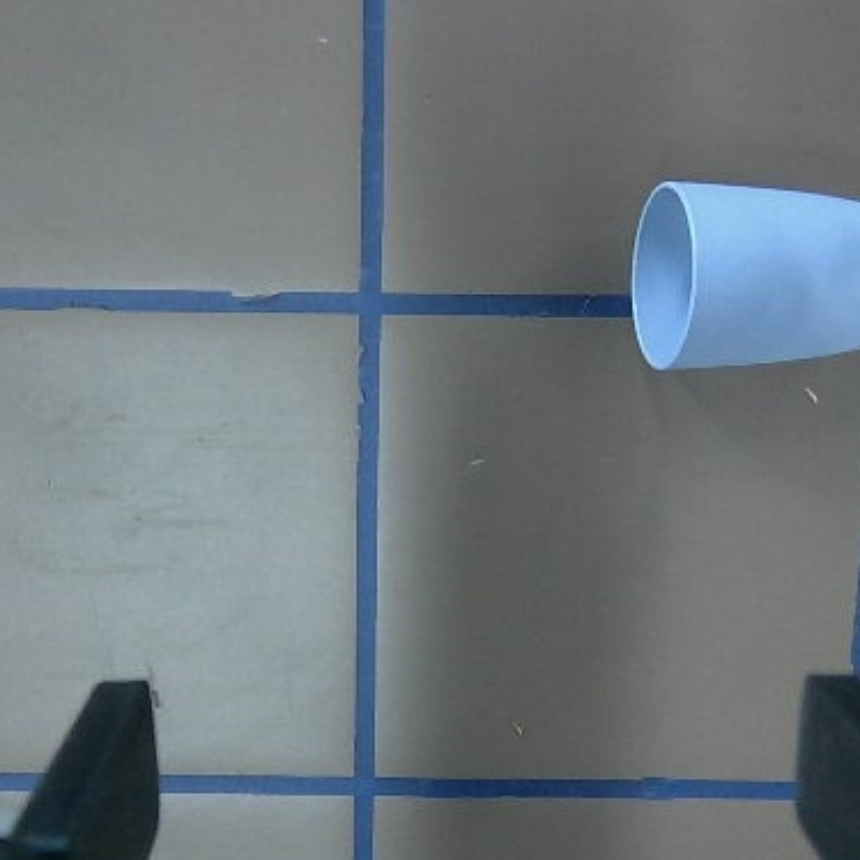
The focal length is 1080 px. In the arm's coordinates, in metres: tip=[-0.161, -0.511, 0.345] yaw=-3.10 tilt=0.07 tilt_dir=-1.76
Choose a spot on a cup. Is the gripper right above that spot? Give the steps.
Cup: pixel (750, 272)
Going straight down, the gripper lands at: (429, 419)
Gap right in the image ≈ 0.123 m
Gap up in the image ≈ 0.064 m
Image right, in the arm's axes = (cos(yaw), sin(yaw)) = (cos(-3.10), sin(-3.10)) = (-0.999, -0.042)
Image up, in the arm's axes = (-sin(yaw), cos(yaw)) = (0.042, -0.999)
Move = gap right × image right + gap up × image up = 0.123 × (-0.999, -0.042) + 0.064 × (0.042, -0.999) = (-0.120, -0.069) m
Target = tip + move = (-0.161, -0.511) + (-0.120, -0.069) = (-0.281, -0.580) m
Length of the move = √((-0.120)² + (-0.069)²) = 0.138 m
Lined up (within 0.02 m)? 0.138 ≥ 0.02, so no
